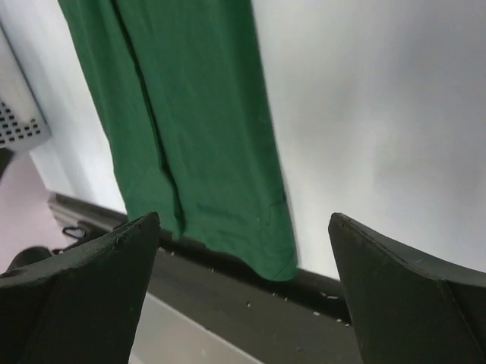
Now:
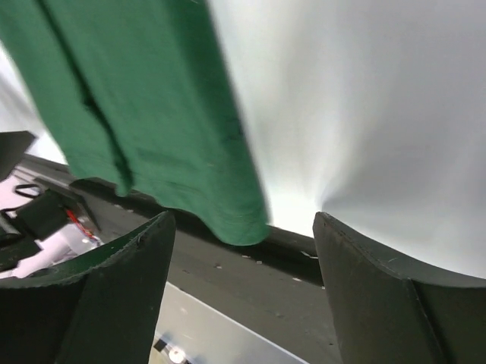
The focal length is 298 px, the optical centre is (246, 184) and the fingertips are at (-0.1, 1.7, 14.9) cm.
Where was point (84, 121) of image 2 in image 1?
[156, 180]
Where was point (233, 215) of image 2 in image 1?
[274, 257]
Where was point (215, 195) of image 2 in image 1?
[260, 241]
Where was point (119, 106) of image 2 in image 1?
[190, 173]
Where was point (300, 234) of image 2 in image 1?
[321, 275]
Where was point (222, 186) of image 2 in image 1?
[268, 235]
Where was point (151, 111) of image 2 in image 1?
[216, 179]
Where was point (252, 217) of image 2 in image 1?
[287, 259]
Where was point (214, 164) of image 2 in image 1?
[262, 220]
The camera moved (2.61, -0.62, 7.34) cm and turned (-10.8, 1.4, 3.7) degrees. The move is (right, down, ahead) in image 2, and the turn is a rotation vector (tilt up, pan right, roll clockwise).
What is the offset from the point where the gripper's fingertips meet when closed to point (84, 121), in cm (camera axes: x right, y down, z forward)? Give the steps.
In image 1: (156, 180)
Lens distortion: small
Corrected for the turn = (156, 180) rotated by (10.8, -1.4, -3.7) degrees = (144, 129)
Shift in x = 144 − 84 = 60 px
Pixels from centre = 144 − 246 = -102 px
Depth = (focal length × move right − pixels from centre × move ahead) / shift = (298 × 2.61 − (-102) × 7.34) / 60 = (777.78 − (-748.68)) / 60 = 1526.46 / 60 = 25.4 cm
Right of the camera = (x − centre x) × depth / focal length = (84 − 246) × 25.4 / 298 = -13.8 cm
Down from the camera = (y − centre y) × depth / focal length = (121 − 184) × 25.4 / 298 = -5.4 cm
From the fingertips = (right, down, depth) − fingertips = (-13.8, -5.4, 25.4) − (-0.1, 1.7, 14.9) = (-13.7, -7.1, 10.5) cm
Is that point where the fingertips would close? no
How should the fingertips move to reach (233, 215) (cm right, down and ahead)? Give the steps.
In image 1: (274, 257)
Lens distortion: small
Corrected for the turn = (274, 257) rotated by (10.8, -1.4, -3.7) degrees = (269, 198)
Shift in x = 269 − 233 = 36 px
Pixels from centre = 269 − 246 = 23 px
Depth = (focal length × move right − pixels from centre × move ahead) / shift = (298 × 2.61 − 23 × 7.34) / 36 = (777.78 − 168.82) / 36 = 608.96 / 36 = 16.9 cm
Right of the camera = (x − centre x) × depth / focal length = (233 − 246) × 16.9 / 298 = -0.7 cm
Down from the camera = (y − centre y) × depth / focal length = (215 − 184) × 16.9 / 298 = 1.8 cm
From the fingertips = (right, down, depth) − fingertips = (-0.7, 1.8, 16.9) − (-0.1, 1.7, 14.9) = (-0.6, 0.1, 2.0) cm
Is that point where the fingertips would close? maybe
